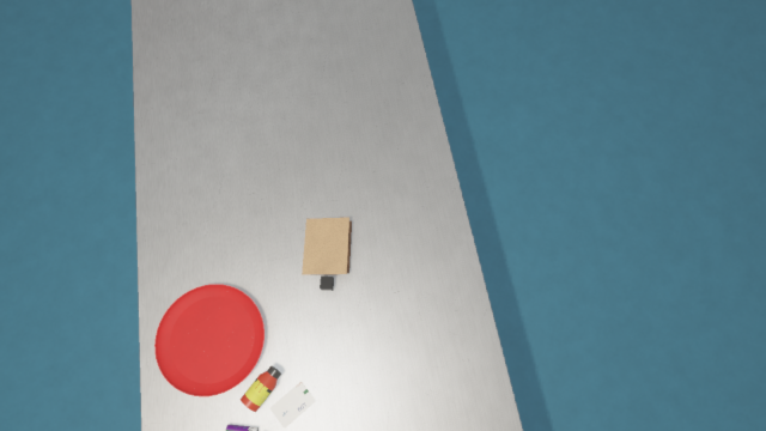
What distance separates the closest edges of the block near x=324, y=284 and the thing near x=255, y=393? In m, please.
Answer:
0.195 metres
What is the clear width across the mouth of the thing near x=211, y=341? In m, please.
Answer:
0.238 metres
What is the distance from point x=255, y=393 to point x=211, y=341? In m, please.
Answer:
0.164 metres
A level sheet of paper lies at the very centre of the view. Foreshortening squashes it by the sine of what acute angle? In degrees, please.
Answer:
72°
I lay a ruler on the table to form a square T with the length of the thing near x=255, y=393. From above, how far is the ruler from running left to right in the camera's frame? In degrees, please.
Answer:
37°
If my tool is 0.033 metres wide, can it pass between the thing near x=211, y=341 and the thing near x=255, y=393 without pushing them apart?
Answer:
nope
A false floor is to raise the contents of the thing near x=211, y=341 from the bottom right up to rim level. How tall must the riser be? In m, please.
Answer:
0.017 metres
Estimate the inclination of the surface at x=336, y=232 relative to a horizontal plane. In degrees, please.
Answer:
11°
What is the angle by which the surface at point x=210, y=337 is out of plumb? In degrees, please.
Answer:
90°
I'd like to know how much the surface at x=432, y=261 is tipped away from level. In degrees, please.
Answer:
0°
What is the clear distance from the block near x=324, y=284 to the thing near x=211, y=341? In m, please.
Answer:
0.143 metres
